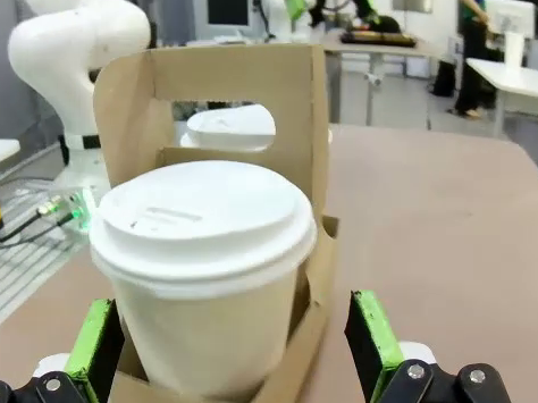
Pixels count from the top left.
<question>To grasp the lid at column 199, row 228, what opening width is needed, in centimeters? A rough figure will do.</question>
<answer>Around 8cm</answer>
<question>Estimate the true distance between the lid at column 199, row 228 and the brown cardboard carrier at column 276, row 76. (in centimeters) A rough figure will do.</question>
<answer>Around 8cm</answer>
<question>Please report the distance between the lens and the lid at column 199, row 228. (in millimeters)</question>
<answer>Around 136mm</answer>
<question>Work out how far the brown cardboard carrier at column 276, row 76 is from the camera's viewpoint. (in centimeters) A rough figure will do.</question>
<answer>Around 17cm</answer>
